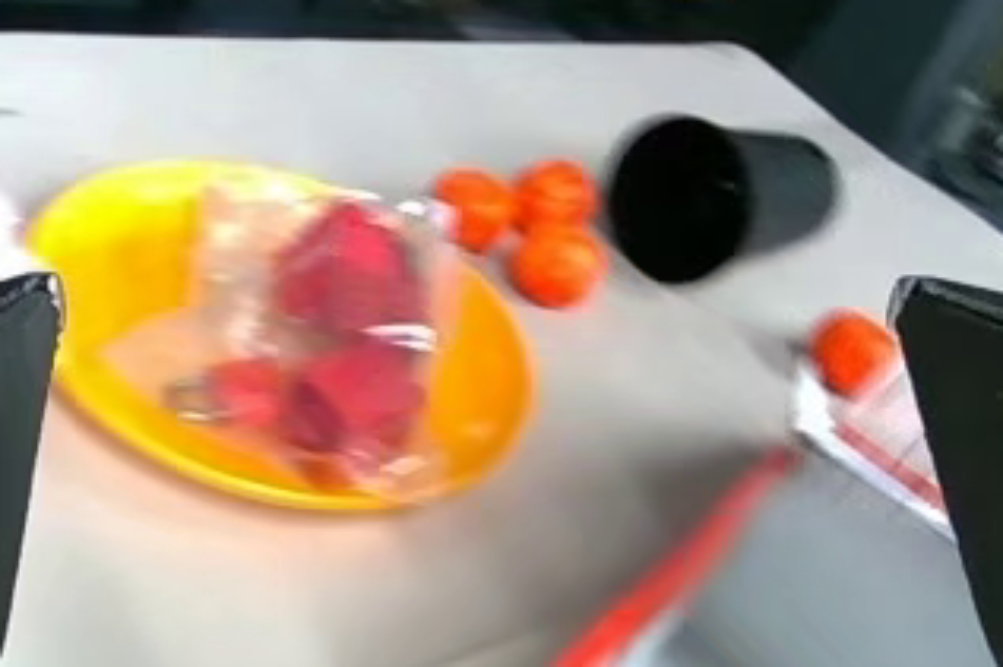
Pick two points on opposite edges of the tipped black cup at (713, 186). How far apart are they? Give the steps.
Physical span ≈ 11.3 cm
Opposite edges: (610, 227), (819, 145)
Span in pixels = √((819 - 610)² + (227 - 145)²) = 225 px
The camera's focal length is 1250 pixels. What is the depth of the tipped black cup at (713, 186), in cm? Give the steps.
Distance from the camera = focal length · physical span / span in pixels = 1250 · 11.3 / 225 = 62.8 cm
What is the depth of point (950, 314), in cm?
9.8
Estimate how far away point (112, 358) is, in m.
0.42
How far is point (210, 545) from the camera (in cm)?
38.5
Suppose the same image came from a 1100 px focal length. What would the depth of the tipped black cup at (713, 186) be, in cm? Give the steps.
Distance from the camera = focal length · physical span / span in pixels = 1100 · 11.3 / 225 = 55.2 cm
